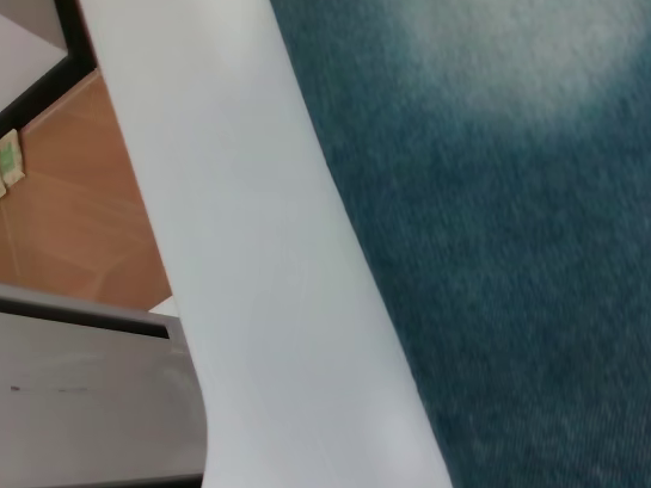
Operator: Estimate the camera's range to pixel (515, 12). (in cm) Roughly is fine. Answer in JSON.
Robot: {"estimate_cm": 23}
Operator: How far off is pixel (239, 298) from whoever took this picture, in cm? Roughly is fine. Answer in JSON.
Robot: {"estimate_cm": 26}
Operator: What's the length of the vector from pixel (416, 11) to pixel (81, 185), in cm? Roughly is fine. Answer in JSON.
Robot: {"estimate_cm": 119}
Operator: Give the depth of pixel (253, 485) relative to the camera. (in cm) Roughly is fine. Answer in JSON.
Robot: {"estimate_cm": 24}
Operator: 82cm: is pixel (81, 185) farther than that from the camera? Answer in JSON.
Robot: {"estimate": true}
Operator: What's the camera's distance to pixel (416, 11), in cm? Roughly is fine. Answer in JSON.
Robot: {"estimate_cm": 25}
